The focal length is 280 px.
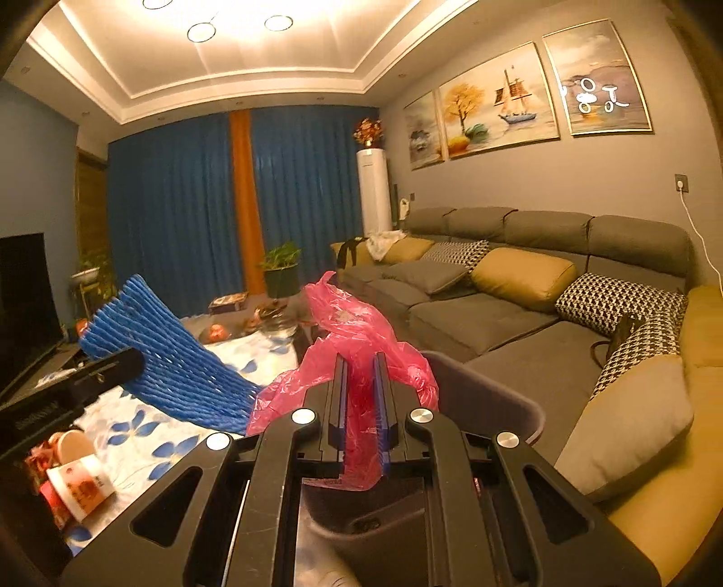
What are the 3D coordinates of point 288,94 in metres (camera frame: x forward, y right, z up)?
(2.505, -0.806, 2.293)

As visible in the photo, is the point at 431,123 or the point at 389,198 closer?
the point at 431,123

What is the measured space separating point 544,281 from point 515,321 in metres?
0.273

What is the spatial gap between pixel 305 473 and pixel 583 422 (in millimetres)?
611

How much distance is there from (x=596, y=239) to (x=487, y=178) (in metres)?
1.137

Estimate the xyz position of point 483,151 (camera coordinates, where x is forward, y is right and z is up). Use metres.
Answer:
(1.905, 1.017, 1.177)

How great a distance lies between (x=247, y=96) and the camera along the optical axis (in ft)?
7.693

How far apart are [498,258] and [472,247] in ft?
1.022

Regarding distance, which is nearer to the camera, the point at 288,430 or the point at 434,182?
the point at 288,430

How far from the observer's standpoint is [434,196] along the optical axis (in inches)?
105.95

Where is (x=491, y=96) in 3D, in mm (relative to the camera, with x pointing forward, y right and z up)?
(1603, 1044, 1564)

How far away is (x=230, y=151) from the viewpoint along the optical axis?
2730 millimetres

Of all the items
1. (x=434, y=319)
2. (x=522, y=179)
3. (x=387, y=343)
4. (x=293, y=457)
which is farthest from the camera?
(x=522, y=179)

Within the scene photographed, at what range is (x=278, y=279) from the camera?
132.7 cm

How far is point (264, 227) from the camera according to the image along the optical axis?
10.090 feet

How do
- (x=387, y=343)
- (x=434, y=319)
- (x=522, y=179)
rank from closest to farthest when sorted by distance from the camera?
(x=387, y=343), (x=434, y=319), (x=522, y=179)

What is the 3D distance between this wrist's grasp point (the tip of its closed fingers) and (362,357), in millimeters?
8

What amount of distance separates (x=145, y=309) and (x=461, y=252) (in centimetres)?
195.1

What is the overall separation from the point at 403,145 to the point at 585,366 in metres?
3.049

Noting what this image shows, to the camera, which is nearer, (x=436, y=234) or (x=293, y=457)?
(x=293, y=457)

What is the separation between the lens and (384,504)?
36.3 cm

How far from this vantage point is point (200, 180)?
2681mm

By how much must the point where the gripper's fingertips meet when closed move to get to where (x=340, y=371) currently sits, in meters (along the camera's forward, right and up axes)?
(-0.023, -0.008, 0.007)

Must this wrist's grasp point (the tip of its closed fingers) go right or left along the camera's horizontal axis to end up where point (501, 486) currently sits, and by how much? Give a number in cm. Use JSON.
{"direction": "right", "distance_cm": 3.6}

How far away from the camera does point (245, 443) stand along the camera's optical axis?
0.231 feet

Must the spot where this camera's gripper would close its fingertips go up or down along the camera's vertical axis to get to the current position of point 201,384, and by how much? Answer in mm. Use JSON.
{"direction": "down", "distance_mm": 21}

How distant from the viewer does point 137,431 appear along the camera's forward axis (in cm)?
29.5
